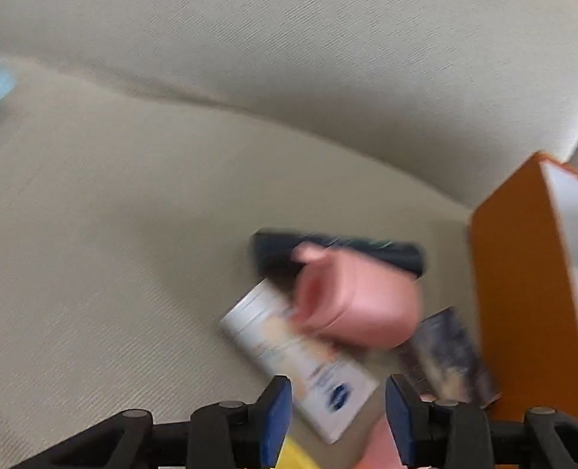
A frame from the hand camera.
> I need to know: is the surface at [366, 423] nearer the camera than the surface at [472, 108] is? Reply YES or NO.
YES
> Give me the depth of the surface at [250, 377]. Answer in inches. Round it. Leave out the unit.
11
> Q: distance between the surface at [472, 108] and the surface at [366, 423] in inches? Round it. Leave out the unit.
12
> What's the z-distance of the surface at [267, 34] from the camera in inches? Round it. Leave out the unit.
14
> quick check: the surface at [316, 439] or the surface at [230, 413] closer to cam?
surface at [230, 413]
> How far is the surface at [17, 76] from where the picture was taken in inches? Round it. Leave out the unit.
14
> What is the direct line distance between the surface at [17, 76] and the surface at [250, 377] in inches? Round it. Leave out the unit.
14
